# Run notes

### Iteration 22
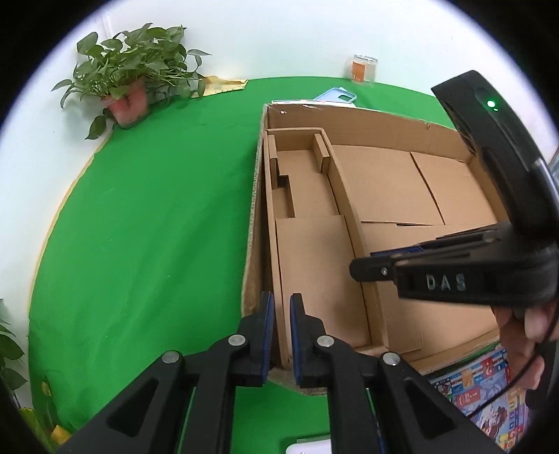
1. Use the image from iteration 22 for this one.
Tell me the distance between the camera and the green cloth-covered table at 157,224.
Somewhere near 298 millimetres.
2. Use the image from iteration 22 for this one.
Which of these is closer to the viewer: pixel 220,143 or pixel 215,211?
That's pixel 215,211.

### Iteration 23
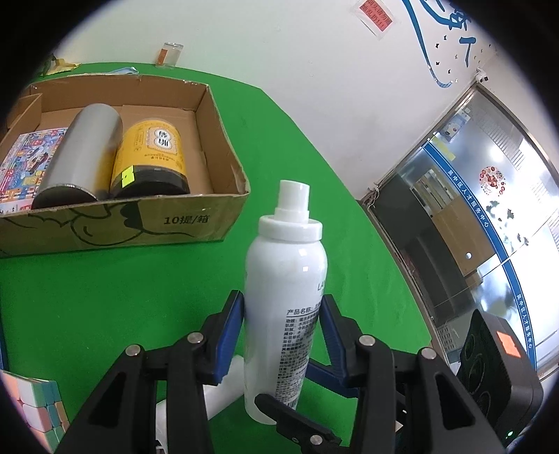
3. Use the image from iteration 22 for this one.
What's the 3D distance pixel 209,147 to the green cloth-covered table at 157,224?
The distance is about 192 millimetres.
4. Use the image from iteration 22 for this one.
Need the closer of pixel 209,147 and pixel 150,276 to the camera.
That's pixel 150,276.
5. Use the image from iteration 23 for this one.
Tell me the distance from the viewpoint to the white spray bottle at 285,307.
I'd estimate 102 millimetres.
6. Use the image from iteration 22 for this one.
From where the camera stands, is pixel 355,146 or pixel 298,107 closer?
Pixel 298,107 is closer.
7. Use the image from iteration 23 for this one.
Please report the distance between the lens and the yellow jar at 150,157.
Its depth is about 168 millimetres.
